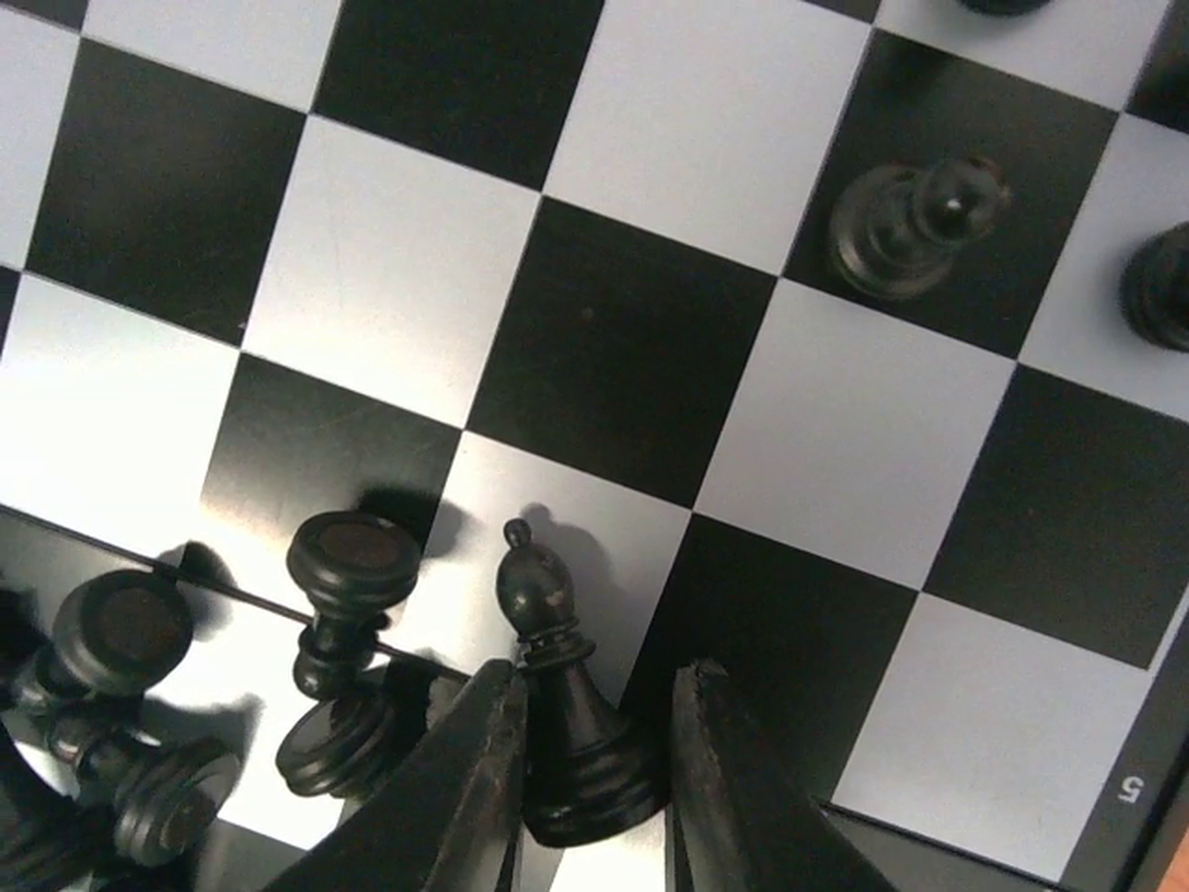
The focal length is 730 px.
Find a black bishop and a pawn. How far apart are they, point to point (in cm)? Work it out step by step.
Black bishop: pixel (558, 695), depth ≈ 8.8 cm
Pawn: pixel (900, 223), depth ≈ 7.9 cm
Gap across the image ≈ 6.6 cm
Depth gap = 8.8 - 7.9 = 0.9 cm
Straight-line distance = √(gap across the image² + depth gap²) = √(6.6² + 0.9²) = 6.7 cm
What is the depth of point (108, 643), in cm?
8.7
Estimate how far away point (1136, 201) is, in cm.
8.7
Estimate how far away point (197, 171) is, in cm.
9.3
